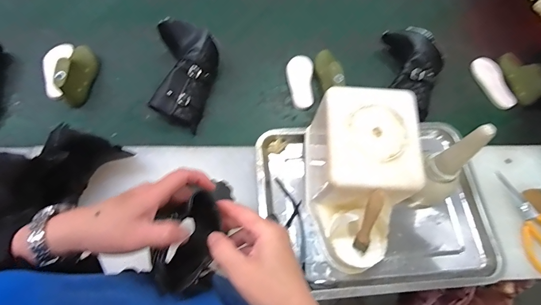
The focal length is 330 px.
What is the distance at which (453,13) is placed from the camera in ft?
3.03

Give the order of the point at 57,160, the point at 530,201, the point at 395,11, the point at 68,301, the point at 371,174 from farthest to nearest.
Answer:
the point at 395,11
the point at 530,201
the point at 57,160
the point at 371,174
the point at 68,301

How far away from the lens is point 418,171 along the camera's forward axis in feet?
1.42

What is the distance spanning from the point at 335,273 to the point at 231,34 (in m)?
0.60

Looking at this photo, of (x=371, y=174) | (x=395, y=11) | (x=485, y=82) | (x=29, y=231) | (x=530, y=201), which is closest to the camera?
(x=29, y=231)

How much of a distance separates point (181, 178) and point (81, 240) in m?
0.10

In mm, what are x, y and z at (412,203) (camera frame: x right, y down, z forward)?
(270, 97, 631)

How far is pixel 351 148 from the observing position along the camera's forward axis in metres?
0.45

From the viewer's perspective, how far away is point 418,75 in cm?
71.7

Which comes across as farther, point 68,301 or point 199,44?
point 199,44

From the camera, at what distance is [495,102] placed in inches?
29.52

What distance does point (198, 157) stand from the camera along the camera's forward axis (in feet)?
1.99

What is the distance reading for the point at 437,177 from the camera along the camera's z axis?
0.54 meters

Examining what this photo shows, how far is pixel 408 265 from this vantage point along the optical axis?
0.56m

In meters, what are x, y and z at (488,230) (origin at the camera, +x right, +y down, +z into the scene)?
(0.374, 0.133, 0.571)

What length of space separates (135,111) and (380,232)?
0.54 m

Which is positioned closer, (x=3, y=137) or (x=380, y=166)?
(x=380, y=166)

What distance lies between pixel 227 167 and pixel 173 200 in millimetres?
266

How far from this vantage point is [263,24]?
876mm

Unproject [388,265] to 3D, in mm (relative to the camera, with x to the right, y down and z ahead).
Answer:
(196, 187, 553)

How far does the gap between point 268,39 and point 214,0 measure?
16.3 cm

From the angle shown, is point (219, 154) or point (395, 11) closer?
point (219, 154)

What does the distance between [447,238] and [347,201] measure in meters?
0.21
